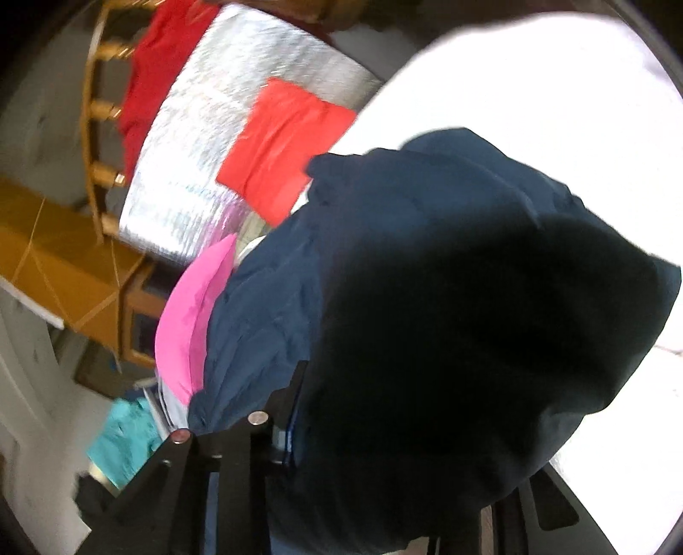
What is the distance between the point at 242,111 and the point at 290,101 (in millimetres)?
193

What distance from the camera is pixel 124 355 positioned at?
857 millimetres

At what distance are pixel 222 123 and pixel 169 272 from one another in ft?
2.085

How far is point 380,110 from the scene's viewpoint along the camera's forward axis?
0.386 m

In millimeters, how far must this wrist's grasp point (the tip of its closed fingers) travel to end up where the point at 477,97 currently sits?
268

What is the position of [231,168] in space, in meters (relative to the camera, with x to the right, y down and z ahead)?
(-0.376, -0.429, 0.716)

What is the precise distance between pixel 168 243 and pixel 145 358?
20.76 inches

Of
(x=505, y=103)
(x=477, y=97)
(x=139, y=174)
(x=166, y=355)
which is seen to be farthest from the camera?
(x=139, y=174)

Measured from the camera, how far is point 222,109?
24.34 inches

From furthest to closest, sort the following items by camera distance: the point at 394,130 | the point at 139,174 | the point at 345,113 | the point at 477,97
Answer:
the point at 139,174 > the point at 345,113 > the point at 394,130 > the point at 477,97

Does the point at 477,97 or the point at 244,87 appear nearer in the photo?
the point at 477,97

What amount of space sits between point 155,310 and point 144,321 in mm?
89

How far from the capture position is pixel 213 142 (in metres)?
0.686

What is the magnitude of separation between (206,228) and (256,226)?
20.2 cm

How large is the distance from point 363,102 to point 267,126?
0.328 metres

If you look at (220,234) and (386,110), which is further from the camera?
(220,234)

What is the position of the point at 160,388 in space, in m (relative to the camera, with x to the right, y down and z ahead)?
(-0.605, 0.285, 0.659)

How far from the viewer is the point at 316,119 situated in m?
0.572

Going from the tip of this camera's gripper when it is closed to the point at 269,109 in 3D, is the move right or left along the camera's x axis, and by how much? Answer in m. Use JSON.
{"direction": "left", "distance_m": 0.231}

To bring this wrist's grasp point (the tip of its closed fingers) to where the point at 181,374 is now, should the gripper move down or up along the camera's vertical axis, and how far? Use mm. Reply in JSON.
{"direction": "down", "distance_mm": 122}

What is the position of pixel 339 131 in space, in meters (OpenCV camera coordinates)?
(-0.019, -0.426, 0.562)

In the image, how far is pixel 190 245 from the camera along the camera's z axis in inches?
35.21

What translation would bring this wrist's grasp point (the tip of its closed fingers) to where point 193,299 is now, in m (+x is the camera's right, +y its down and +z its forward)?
(-0.324, -0.038, 0.357)

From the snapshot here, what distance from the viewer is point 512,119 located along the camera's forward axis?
5.31 inches

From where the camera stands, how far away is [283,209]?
64.4 cm

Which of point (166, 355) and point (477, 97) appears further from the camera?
point (166, 355)

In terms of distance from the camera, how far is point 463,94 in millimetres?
193
